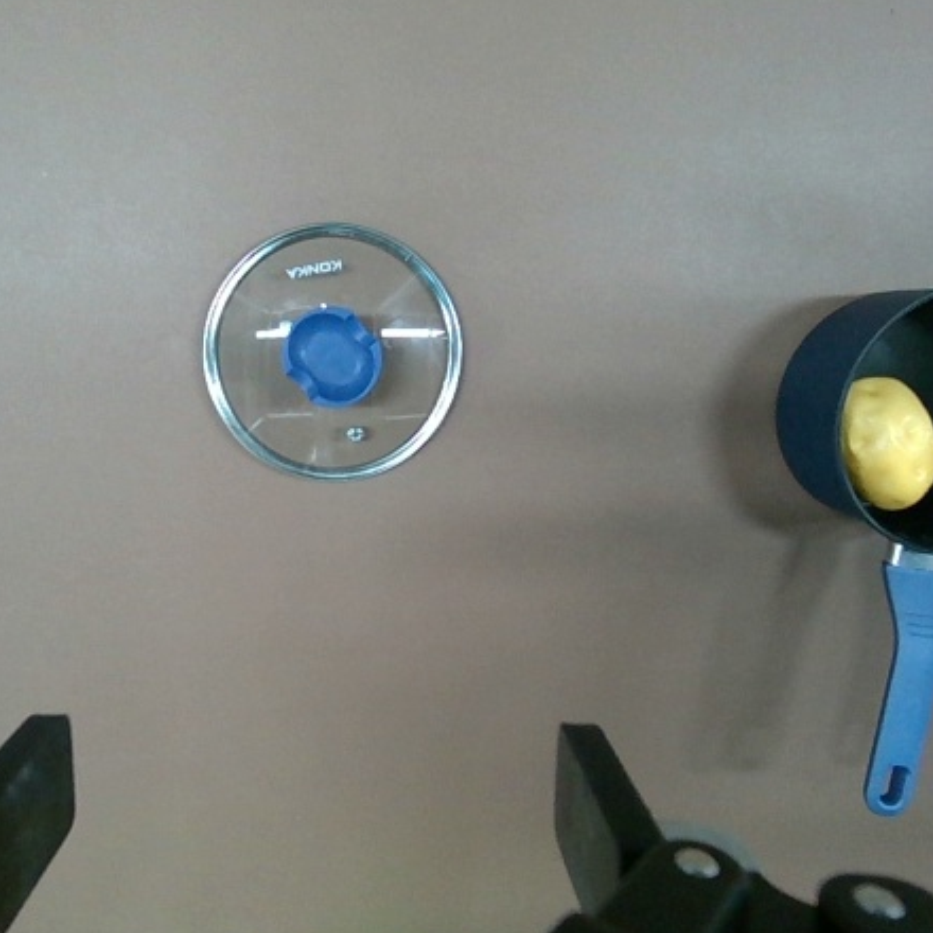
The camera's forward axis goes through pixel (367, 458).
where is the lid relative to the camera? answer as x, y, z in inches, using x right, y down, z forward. [-0.8, -2.5, 19.9]
